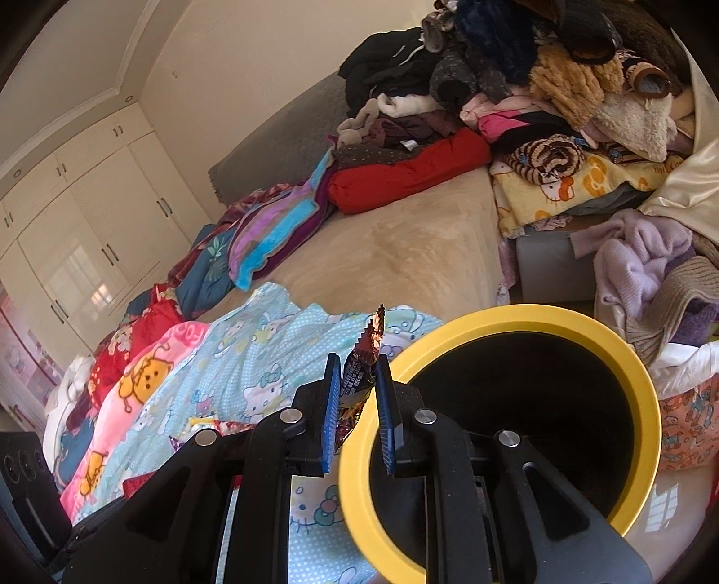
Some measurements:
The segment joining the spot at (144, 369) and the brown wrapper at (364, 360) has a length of 735 mm.
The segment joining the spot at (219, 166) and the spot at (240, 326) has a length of 2011 mm.
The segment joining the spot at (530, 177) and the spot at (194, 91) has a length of 2668 mm.
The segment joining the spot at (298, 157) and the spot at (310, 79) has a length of 555 mm.
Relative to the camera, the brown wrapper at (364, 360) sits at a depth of 117 mm.
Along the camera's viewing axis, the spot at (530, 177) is 559 mm out.
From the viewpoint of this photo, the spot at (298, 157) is 1528 mm away.
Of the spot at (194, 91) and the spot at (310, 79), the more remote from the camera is the spot at (194, 91).
